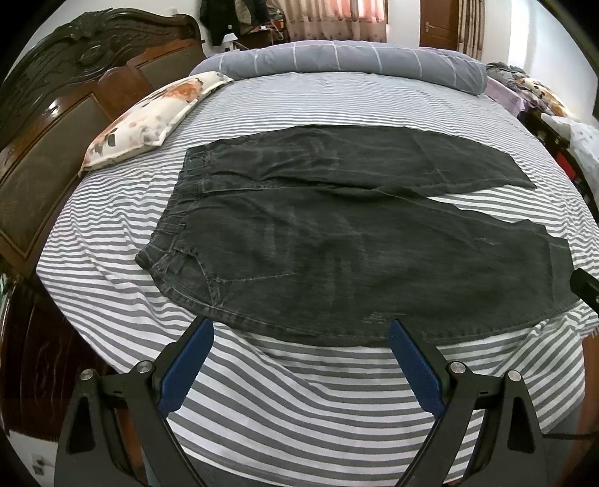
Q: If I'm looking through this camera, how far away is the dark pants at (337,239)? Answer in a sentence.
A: That's 28.4 cm.
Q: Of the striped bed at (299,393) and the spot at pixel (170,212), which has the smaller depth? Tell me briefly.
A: The striped bed at (299,393), it seems.
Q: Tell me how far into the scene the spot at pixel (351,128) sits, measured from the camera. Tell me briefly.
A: Roughly 44.0 cm from the viewpoint.
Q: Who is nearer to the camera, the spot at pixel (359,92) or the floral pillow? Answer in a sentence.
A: The floral pillow is in front.
